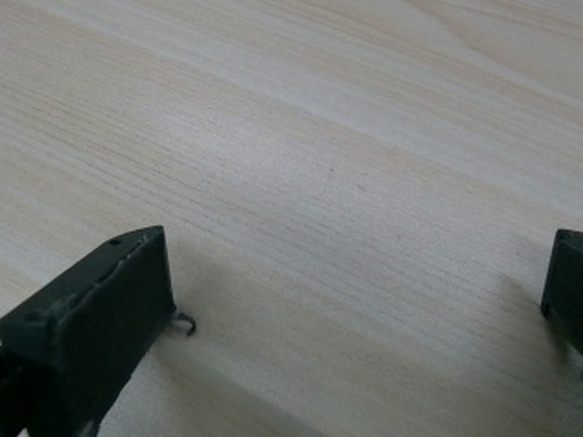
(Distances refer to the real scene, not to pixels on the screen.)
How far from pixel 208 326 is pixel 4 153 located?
0.10 meters

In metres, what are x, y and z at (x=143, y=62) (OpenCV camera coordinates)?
(-0.060, -0.063, 0.165)

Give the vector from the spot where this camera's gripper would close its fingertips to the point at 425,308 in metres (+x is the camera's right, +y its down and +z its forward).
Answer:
(0.022, 0.020, 0.003)

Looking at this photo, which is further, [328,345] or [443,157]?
[443,157]

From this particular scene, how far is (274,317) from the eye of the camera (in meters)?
0.12

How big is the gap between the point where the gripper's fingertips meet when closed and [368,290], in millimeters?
18

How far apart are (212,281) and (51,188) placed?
6.8cm

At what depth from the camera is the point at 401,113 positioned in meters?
0.14

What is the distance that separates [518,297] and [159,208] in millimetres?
117

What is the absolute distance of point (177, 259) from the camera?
0.420 ft

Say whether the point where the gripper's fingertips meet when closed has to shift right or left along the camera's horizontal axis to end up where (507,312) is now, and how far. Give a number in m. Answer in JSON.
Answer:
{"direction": "right", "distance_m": 0.046}

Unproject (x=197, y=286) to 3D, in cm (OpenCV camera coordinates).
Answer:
(-2.8, 2.1, 12.3)

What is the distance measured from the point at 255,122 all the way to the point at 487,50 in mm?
100

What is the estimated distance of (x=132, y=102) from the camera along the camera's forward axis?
0.16 meters

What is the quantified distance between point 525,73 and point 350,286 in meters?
0.11

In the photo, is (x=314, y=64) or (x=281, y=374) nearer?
(x=281, y=374)

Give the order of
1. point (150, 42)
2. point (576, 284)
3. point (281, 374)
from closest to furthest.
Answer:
point (576, 284)
point (281, 374)
point (150, 42)

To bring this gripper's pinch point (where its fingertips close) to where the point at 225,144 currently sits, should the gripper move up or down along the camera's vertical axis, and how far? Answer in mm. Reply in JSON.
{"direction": "up", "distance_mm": 33}

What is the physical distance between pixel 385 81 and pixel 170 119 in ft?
0.27

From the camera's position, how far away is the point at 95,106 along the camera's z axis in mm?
157

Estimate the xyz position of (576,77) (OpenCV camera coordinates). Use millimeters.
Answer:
(113, -56, 147)

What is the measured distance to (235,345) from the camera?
115 mm

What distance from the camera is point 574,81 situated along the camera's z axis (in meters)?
0.15

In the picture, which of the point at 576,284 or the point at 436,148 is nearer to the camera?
the point at 576,284

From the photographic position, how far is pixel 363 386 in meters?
0.11

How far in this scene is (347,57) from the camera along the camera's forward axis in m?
0.16

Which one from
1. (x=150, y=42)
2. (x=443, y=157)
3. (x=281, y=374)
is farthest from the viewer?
(x=150, y=42)
